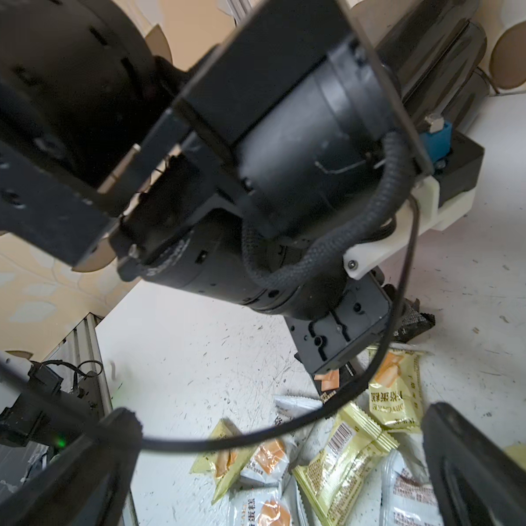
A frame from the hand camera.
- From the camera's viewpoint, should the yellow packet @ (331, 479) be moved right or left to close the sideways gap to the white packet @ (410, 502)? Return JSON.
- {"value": "right"}
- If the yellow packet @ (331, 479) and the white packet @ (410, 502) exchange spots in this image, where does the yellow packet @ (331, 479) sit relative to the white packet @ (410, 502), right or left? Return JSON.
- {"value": "right"}
